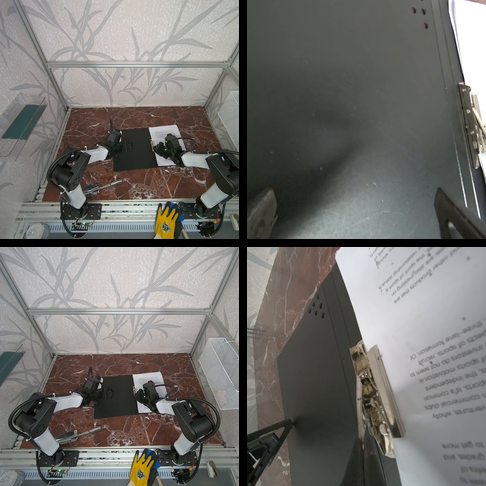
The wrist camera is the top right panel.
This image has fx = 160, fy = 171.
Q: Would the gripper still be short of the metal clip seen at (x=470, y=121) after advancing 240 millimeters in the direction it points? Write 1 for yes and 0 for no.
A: 0
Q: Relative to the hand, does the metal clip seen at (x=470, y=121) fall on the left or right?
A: Right, as far as I can tell.
